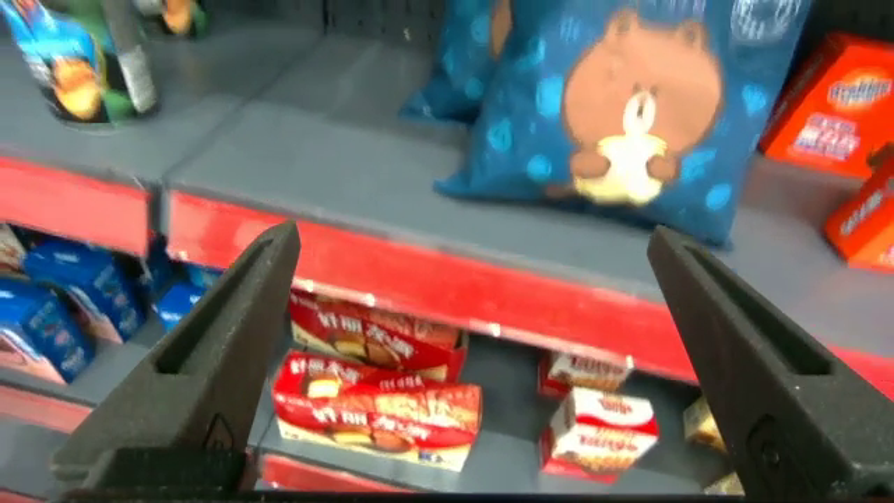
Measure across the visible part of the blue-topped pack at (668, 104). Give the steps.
Actual size ~ 15.3 cm
Edge pixels: (495, 73), (764, 122)
Size in pixels = sqrt((764 - 495)**2 + (122 - 73)**2) = 273 px
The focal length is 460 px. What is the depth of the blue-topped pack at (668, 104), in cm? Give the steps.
Distance from the camera = focal length * actual size / size in pixels = 460 * 15.3 / 273 = 25.8 cm
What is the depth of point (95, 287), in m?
0.524
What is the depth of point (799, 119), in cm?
38.4
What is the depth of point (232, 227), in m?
0.267
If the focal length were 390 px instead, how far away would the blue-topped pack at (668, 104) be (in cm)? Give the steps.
Distance from the camera = focal length * actual size / size in pixels = 390 * 15.3 / 273 = 21.9 cm
